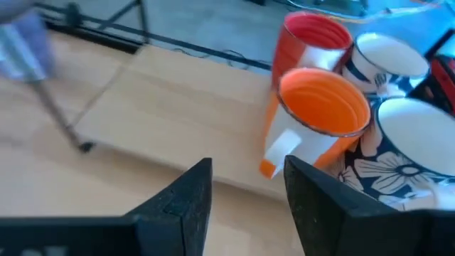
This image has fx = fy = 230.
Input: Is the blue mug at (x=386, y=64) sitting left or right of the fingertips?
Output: right
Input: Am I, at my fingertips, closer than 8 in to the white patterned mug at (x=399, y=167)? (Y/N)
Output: Y
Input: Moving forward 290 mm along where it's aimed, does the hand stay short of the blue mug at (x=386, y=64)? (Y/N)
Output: N
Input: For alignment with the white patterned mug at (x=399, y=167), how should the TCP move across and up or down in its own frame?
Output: 5.0 in to the right, then 1.5 in down
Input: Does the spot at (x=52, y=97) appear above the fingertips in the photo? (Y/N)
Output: Y
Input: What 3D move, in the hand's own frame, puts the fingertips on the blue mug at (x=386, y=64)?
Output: 6.3 in to the right, then 1.3 in up, then 6.3 in forward
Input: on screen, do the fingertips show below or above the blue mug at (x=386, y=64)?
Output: below
